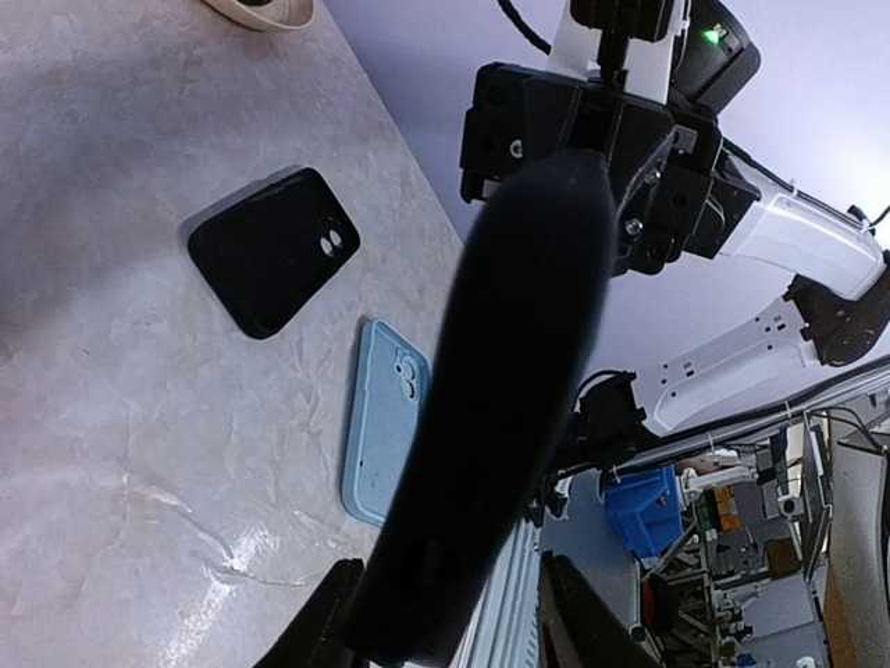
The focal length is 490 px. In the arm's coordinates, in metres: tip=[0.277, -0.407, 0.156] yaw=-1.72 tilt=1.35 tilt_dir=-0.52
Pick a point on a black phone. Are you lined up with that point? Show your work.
Black phone: at (267, 253)
Going straight down, the gripper lands at: (144, 588)
Offset right in the picture ≈ 0.012 m
Offset up in the picture ≈ 0.203 m
Picture right, in the arm's axes = (cos(yaw), sin(yaw)) = (cos(-1.72), sin(-1.72)) = (-0.149, -0.989)
Picture up, in the arm's axes = (-sin(yaw), cos(yaw)) = (0.989, -0.149)
Move = offset right × picture right + offset up × picture up = 0.012 × (-0.149, -0.989) + 0.203 × (0.989, -0.149) = (0.199, -0.042) m
Goal = tip + move = (0.277, -0.407) + (0.199, -0.042) = (0.476, -0.449) m
Length of the move = √(0.199² + (-0.042)²) = 0.203 m
Lined up (within 0.02 m)? 0.203 ≥ 0.02, so no
